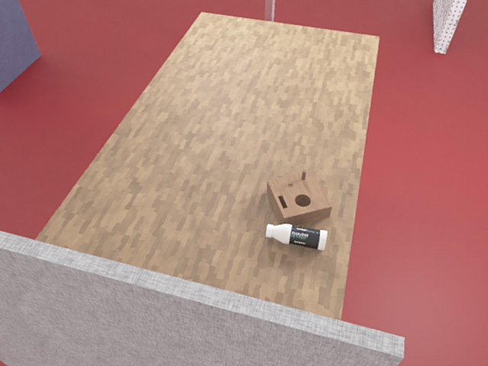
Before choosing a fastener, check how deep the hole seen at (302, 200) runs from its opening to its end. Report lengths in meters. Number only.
0.031
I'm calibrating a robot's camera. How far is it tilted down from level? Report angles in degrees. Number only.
49
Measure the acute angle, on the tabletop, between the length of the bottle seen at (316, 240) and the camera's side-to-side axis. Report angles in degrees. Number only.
12
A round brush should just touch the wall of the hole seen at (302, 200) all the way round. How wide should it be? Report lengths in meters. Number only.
0.041
